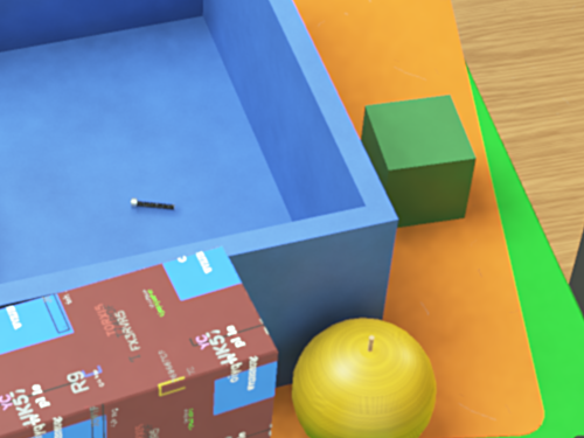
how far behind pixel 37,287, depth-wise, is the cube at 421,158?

16.5 centimetres

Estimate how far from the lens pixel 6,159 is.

109.5 centimetres

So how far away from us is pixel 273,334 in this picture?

96.4 centimetres

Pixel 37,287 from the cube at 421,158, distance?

26.2 centimetres

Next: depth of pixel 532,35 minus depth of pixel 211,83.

115.1 centimetres

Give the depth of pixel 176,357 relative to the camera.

75.5 centimetres

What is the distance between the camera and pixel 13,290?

88.2 centimetres

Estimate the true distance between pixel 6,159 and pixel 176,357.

37.2 centimetres

